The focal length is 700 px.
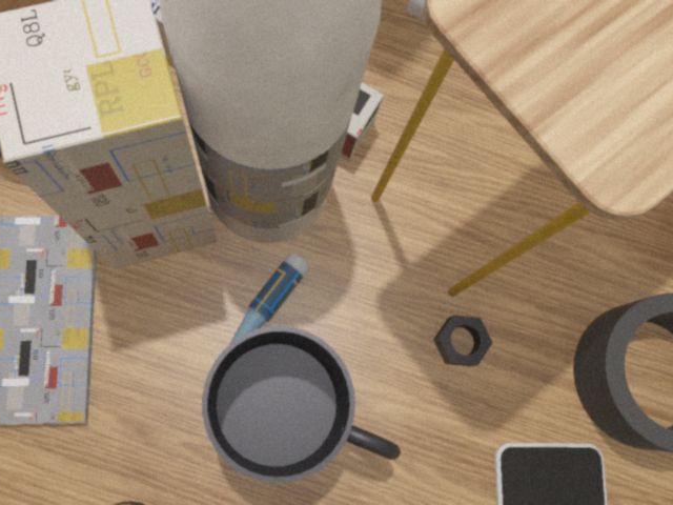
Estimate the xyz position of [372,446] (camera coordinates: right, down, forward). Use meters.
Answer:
(0.020, 0.110, 0.399)

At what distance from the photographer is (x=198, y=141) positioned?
359 mm

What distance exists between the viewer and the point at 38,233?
470 mm

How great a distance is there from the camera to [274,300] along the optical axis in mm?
468

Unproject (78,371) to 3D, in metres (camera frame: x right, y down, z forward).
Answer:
(-0.168, 0.078, 0.453)

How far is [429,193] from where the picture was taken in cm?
51.5

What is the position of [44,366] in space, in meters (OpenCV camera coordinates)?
(-0.190, 0.074, 0.452)

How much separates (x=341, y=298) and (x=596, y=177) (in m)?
0.274

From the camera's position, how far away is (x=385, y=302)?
1.618 ft

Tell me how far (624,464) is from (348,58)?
0.361 metres

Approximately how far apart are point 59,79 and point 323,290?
0.253m

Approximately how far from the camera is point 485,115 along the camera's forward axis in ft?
1.748

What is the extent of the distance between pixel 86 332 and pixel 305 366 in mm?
147

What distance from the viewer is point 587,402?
0.482 metres

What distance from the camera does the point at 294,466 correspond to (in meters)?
0.434

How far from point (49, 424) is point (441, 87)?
36.5cm

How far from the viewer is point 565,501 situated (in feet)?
1.533

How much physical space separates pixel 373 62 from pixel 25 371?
330mm
